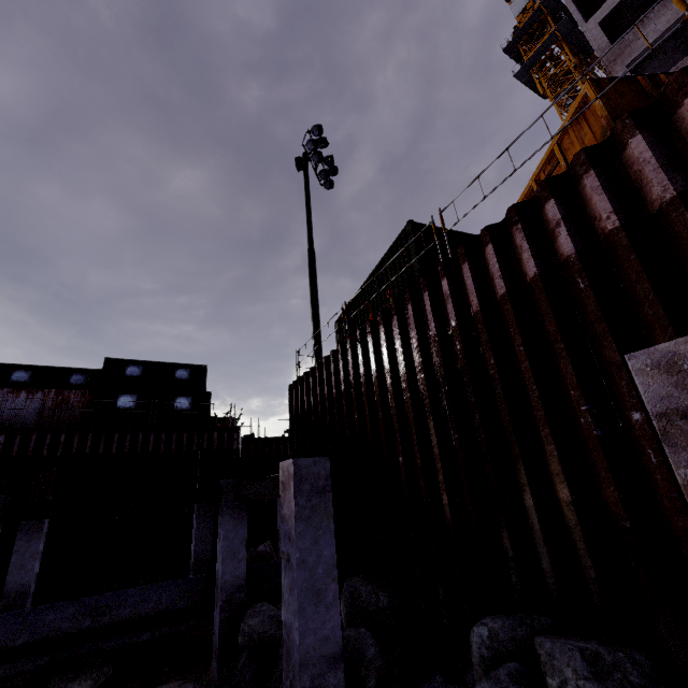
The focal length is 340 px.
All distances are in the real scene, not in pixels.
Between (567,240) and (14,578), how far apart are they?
15876 millimetres

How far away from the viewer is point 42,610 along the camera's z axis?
813cm

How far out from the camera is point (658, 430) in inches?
59.3

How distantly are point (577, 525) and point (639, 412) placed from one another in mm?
1454

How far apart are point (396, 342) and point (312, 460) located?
10.8ft

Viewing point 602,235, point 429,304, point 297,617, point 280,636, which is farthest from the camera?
point 280,636

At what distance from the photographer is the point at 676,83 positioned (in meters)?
3.56

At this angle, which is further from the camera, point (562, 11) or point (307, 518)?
point (562, 11)

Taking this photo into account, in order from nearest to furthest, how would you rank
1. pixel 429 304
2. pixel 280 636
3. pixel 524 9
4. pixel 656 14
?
pixel 429 304, pixel 280 636, pixel 656 14, pixel 524 9

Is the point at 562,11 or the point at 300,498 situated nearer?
the point at 300,498

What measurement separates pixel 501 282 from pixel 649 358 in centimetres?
385

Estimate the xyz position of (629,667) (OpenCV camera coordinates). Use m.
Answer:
(2.56, 2.90, 3.09)

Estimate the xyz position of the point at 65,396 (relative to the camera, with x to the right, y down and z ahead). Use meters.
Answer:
(-14.55, 2.72, 17.94)

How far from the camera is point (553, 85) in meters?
34.0

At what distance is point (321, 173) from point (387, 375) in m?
13.2

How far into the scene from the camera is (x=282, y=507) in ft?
17.4

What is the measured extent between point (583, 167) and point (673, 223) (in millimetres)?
1325

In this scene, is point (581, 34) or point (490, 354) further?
point (581, 34)

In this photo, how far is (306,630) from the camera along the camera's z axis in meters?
4.39

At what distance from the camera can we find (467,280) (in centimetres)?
574

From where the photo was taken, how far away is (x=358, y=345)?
28.2 ft

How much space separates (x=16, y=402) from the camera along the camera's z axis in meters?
16.9

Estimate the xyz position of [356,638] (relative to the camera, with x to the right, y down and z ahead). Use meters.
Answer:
(0.18, 4.36, 5.10)
